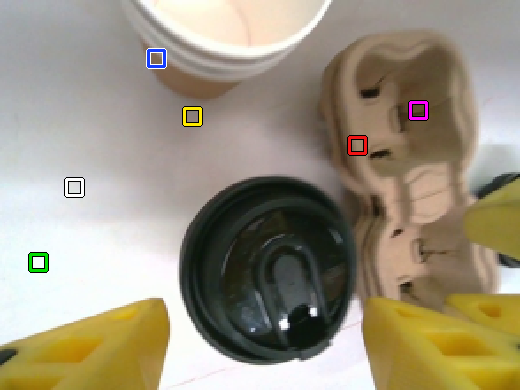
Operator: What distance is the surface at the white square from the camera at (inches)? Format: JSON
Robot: {"estimate_in": 8.0}
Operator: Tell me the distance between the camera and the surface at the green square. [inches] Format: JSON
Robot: {"estimate_in": 7.8}
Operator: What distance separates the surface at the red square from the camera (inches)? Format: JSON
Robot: {"estimate_in": 7.4}
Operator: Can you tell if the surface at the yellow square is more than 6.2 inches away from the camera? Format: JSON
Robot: {"estimate": true}
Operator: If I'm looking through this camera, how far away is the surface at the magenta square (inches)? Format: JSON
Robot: {"estimate_in": 9.4}
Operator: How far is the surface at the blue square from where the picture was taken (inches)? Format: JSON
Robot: {"estimate_in": 6.7}
